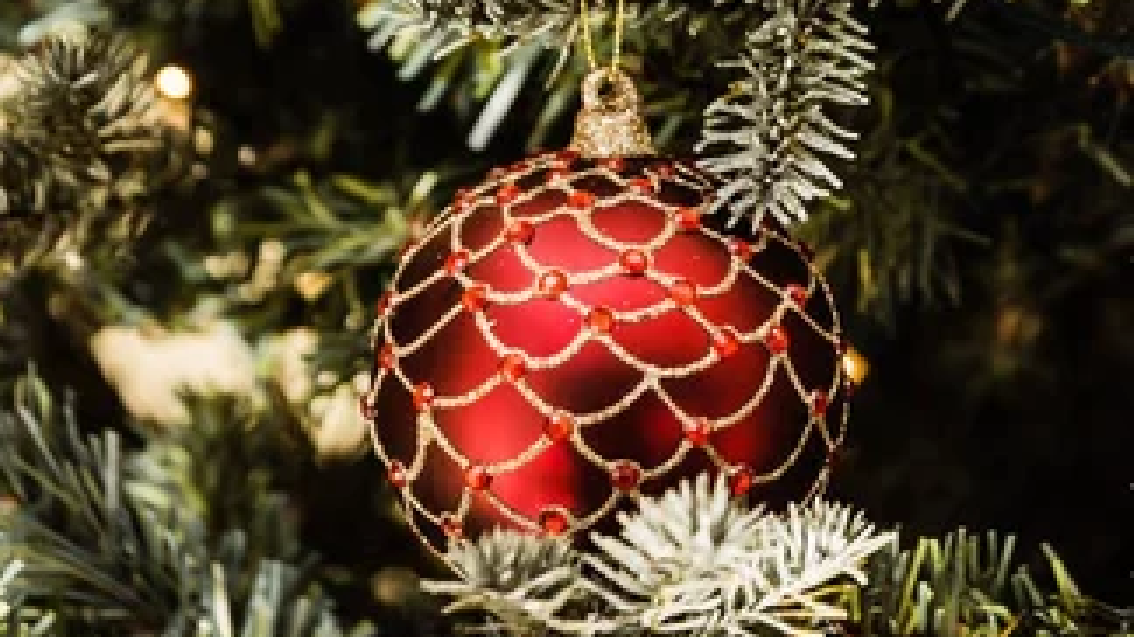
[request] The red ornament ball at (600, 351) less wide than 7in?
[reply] Yes.
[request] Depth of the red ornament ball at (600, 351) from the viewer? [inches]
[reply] 21.4
